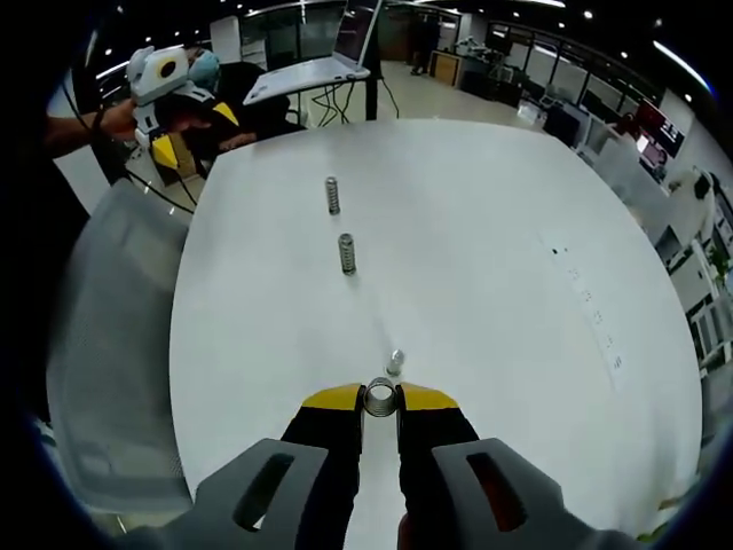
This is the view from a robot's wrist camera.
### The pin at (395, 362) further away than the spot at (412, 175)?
No.

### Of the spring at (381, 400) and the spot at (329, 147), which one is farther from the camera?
The spot at (329, 147).

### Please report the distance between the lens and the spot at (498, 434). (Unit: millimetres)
186 millimetres.

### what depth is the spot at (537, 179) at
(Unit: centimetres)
43.2 centimetres.

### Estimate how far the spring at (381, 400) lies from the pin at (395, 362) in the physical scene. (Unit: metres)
0.069 metres.

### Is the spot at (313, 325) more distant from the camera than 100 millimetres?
Yes.

